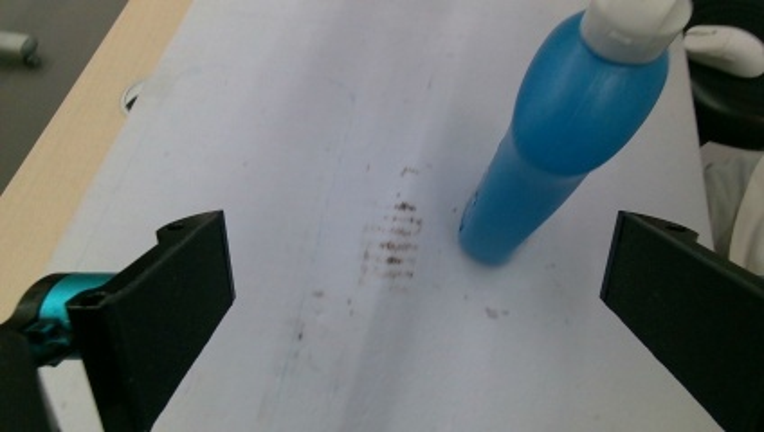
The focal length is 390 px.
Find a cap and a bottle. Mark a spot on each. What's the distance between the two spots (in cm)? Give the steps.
Cap: at (629, 27), depth ~ 13.2 cm
Bottle: at (597, 71), depth ~ 14.6 cm
Difference across the image ~ 1.0 cm
Depth difference = 14.6 - 13.2 = 1.4 cm
Straight-line distance = sqrt(difference across the image**2 + depth difference**2) = sqrt(1.0**2 + 1.4**2) = 1.7 cm
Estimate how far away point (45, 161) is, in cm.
36.3
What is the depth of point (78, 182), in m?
0.352
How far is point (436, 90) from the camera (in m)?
0.362
